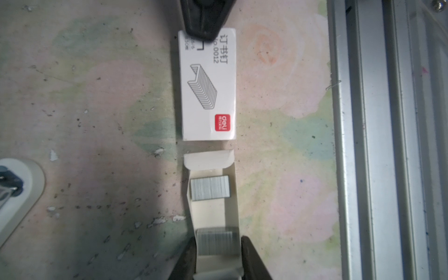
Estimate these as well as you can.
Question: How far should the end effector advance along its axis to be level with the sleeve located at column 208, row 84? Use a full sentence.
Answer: The along-axis distance from the fingertips to the sleeve located at column 208, row 84 works out to 1.3 inches.

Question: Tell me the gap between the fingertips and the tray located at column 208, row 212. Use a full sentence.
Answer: Right now, the tray located at column 208, row 212 is 0.8 inches from the gripper tips.

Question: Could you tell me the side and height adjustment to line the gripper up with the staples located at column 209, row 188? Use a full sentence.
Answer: In the wrist camera view, aligning the jaws with the staples located at column 209, row 188 takes a move of 0.2 inches left and 1.3 inches up.

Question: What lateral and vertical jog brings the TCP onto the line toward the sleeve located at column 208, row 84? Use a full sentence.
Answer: The in-plane displacement between the gripper axis and the sleeve located at column 208, row 84 amounts to 0.2 inches left and 3.1 inches up.

